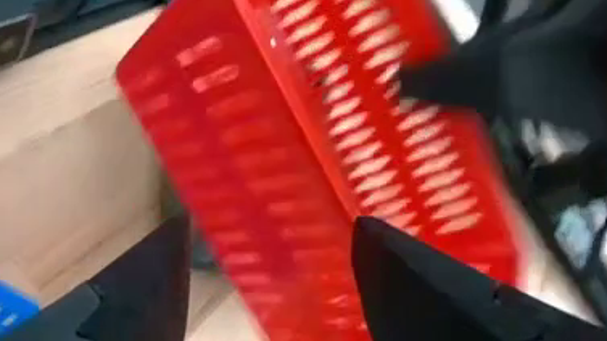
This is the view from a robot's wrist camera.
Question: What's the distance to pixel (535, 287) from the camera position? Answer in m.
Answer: 0.57 m.

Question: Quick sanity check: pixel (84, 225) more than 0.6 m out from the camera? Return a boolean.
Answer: False

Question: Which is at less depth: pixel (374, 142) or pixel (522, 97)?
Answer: Pixel (522, 97).

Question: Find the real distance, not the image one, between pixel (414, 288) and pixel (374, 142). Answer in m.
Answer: 0.17 m.

